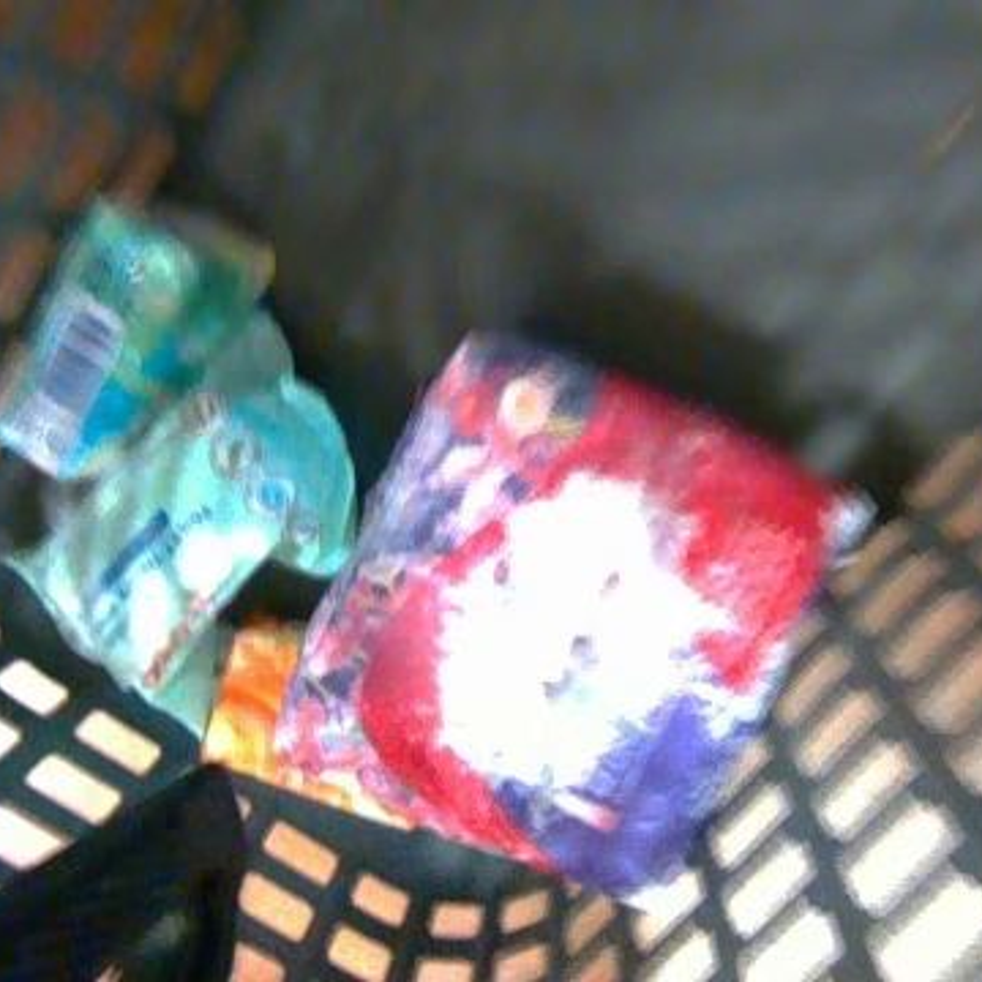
Pulling the packet located at (162,282) to centre it in the picture: is the leading edge its left or right side? Answer: Right
To tow the packet located at (162,282) further from the centre of the photo, which side of it should the rope be tied to, right or left? Answer: Left
